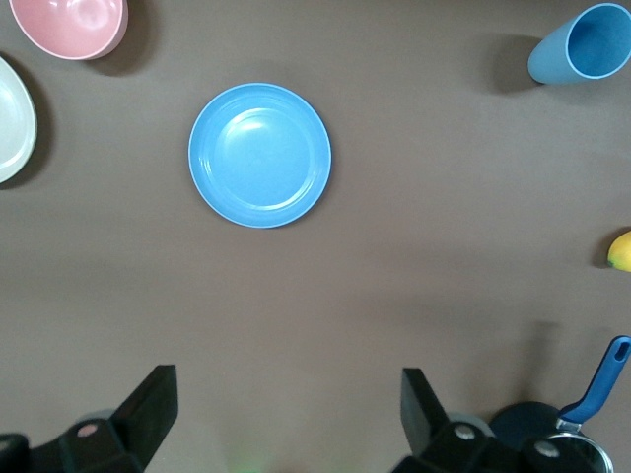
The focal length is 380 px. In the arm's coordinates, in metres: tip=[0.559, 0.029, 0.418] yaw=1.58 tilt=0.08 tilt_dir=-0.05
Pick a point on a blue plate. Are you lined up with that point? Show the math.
Blue plate: pixel (258, 154)
Spot straight below the gripper: (309, 223)
Error right in the image: about -0.071 m
Error up in the image: about 0.104 m
Image right, in the arm's axes = (cos(yaw), sin(yaw)) = (cos(1.58), sin(1.58)) = (-0.009, 1.000)
Image up, in the arm's axes = (-sin(yaw), cos(yaw)) = (-1.000, -0.009)
Move = error right * image right + error up * image up = -0.071 * (-0.009, 1.000) + 0.104 * (-1.000, -0.009) = (-0.103, -0.072) m
Target = tip + move = (0.559, 0.029) + (-0.103, -0.072) = (0.456, -0.043) m
Distance to move = sqrt((-0.103)^2 + (-0.072)^2) = 0.126 m
Lined up (within 0.02 m)? 0.126 >= 0.02, so no
